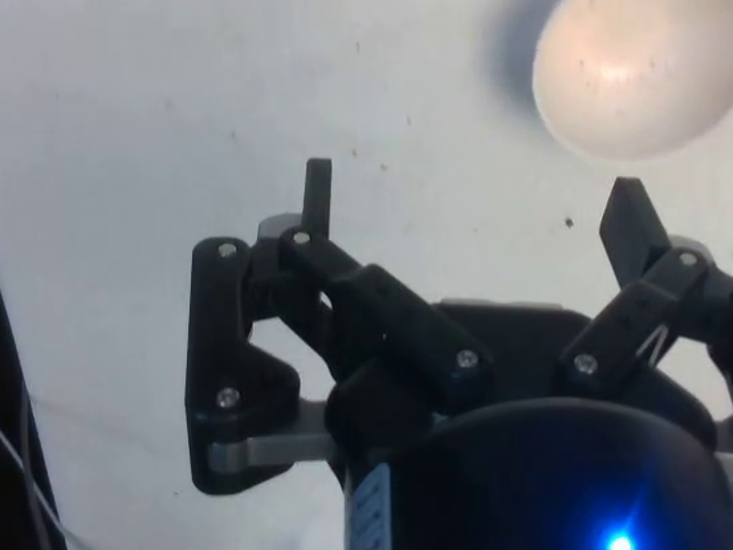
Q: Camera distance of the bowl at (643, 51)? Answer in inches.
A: 19.0
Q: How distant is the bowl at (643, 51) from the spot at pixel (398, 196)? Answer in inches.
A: 7.0
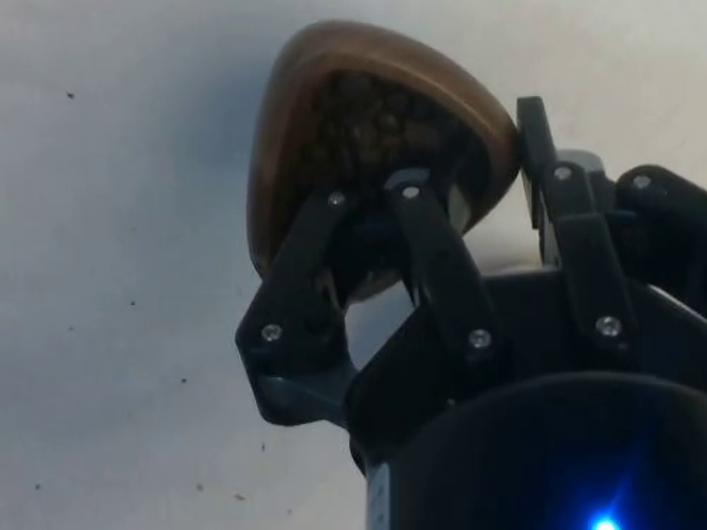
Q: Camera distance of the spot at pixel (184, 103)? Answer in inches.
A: 13.4
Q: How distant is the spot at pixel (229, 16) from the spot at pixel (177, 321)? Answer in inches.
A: 5.7
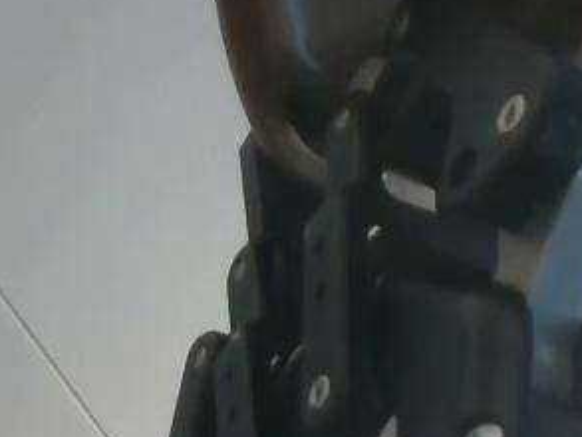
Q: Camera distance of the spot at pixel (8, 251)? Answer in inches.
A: 46.3
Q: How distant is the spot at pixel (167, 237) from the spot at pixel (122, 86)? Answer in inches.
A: 6.4
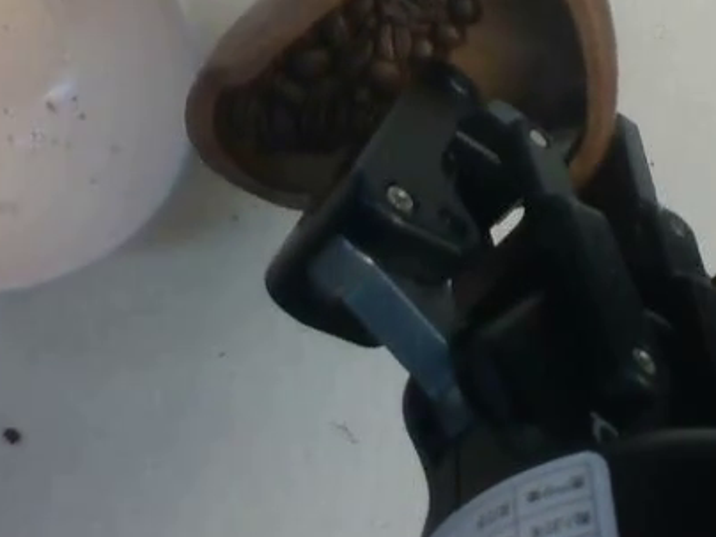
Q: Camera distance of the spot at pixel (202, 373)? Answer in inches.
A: 15.8
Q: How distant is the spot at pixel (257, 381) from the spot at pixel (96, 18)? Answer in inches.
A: 5.8
